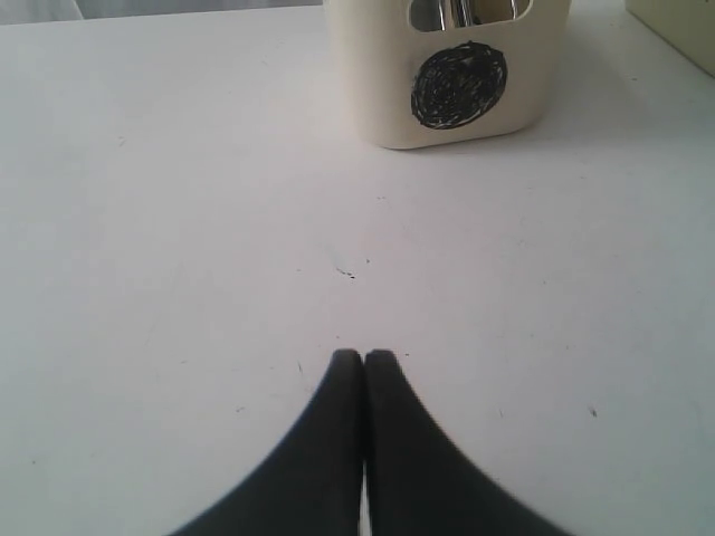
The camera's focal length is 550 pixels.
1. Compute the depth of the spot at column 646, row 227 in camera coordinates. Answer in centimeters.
33.2
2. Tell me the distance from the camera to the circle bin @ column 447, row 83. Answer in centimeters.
35.9
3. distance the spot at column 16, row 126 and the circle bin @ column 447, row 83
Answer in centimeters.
38.1
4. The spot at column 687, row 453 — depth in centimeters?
22.6
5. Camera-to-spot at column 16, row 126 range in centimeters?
48.9
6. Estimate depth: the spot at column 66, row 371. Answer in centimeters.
28.0
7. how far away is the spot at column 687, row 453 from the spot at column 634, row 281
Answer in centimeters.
9.9
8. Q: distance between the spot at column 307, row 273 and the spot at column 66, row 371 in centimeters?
13.3
